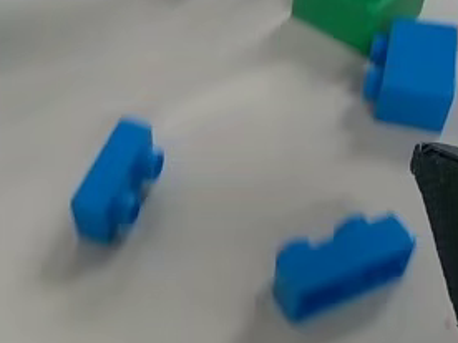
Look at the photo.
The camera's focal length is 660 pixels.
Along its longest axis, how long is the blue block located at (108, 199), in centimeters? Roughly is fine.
around 3cm
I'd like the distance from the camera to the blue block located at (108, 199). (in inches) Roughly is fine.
around 7in
